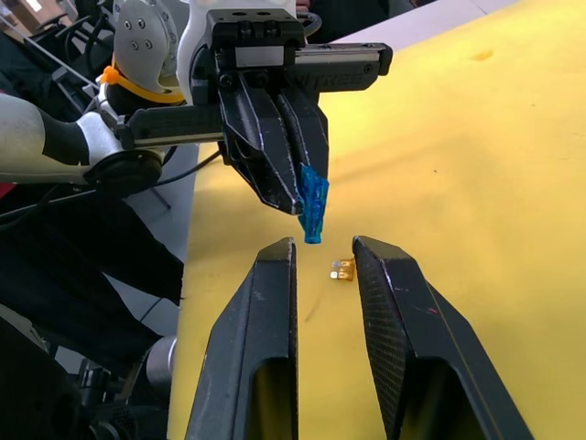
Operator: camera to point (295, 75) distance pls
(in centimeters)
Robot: 14.7cm
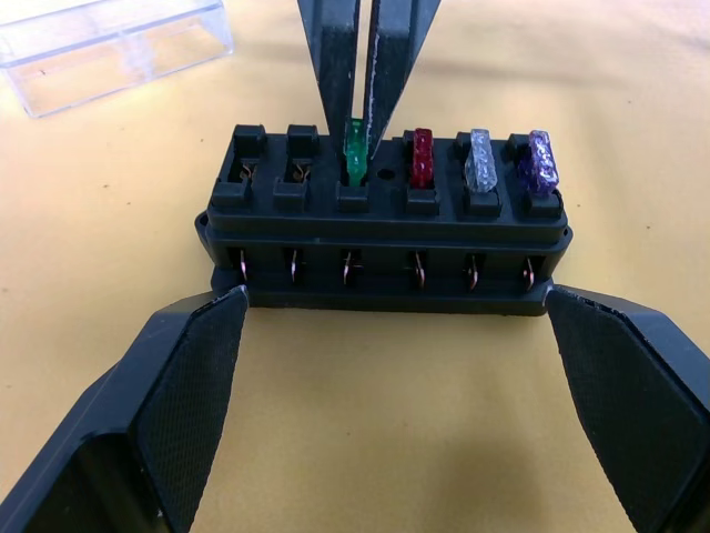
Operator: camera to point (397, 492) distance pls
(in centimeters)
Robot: 9.5cm
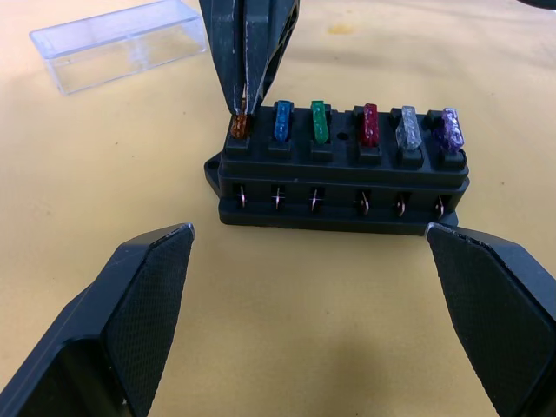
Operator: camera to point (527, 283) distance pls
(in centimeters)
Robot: 6.3cm
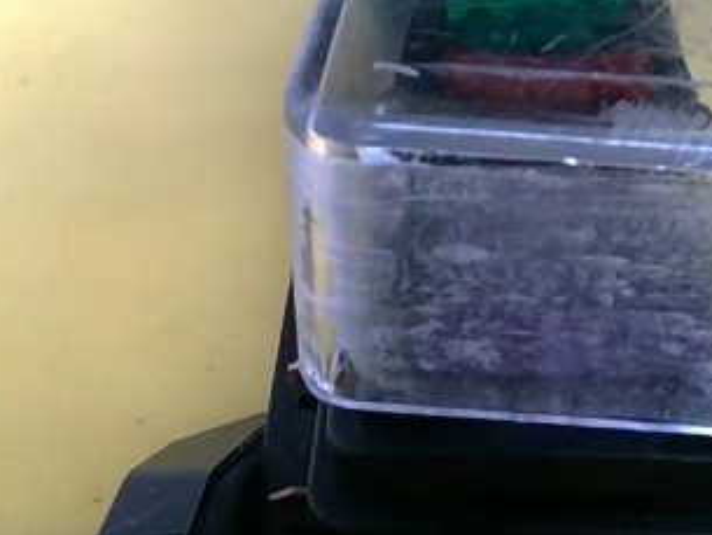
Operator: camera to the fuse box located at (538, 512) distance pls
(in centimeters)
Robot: 6.8cm
